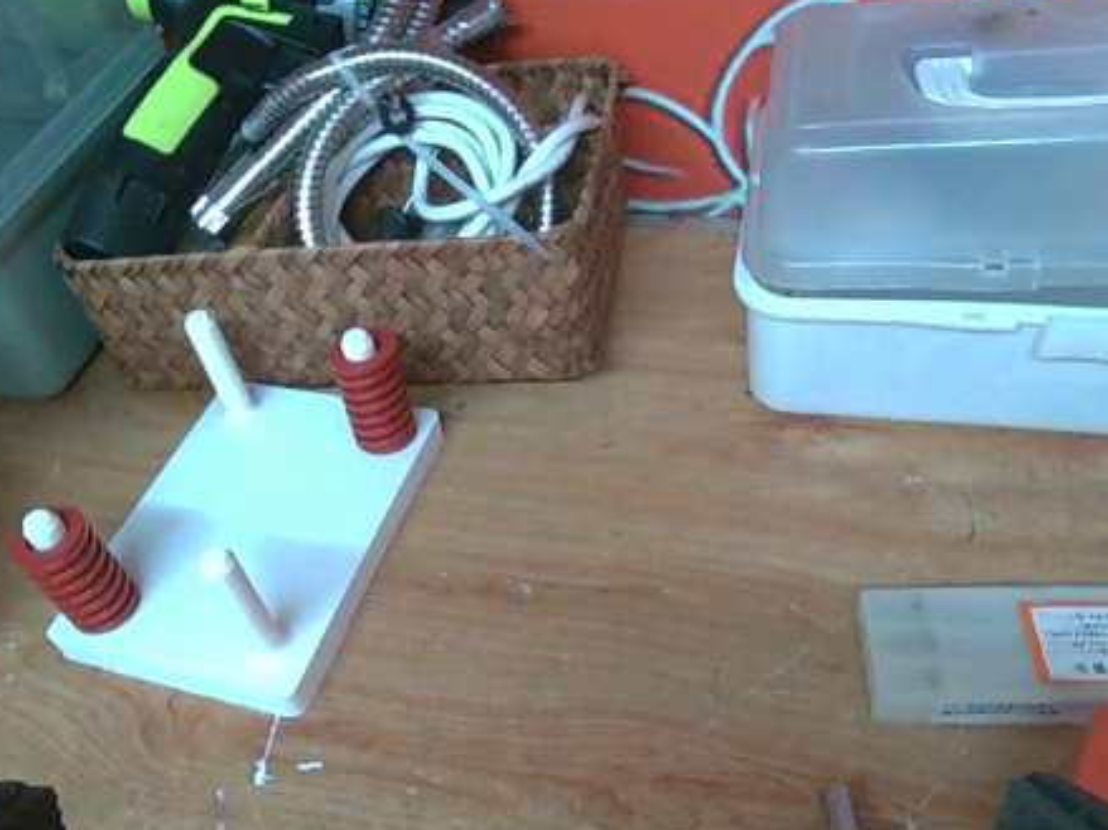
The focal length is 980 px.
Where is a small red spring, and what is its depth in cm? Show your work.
Pixel: (76, 573)
Opposite edges: (48, 594), (105, 548)
Span in the image = √((105 − 48)² + (594 − 548)²) = 73 px
Real span ≈ 2.7 cm
Distance = focal length × real span / span in the image = 980 × 2.7 / 73 = 36.2 cm
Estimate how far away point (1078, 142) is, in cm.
34.0
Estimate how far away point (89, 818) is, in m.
0.37
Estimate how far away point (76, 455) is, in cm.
50.3
